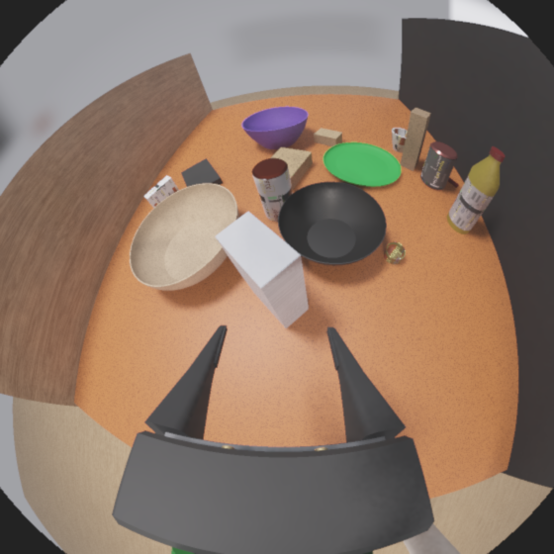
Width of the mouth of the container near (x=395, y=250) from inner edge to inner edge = 1.4 inches
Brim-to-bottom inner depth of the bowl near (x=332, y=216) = 2.4 inches
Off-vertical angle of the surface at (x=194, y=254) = 90 degrees
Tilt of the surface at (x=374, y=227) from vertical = 37 degrees
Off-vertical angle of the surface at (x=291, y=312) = 0 degrees
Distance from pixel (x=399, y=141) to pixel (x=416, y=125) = 5.0 inches
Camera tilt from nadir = 28 degrees
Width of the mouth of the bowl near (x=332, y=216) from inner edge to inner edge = 7.3 inches
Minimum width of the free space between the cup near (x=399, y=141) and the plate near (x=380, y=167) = 1.9 inches
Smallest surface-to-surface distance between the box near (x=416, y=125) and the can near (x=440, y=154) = 0.9 inches
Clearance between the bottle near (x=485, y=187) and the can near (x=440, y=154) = 2.8 inches
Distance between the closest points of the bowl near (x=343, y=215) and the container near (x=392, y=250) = 1.1 inches
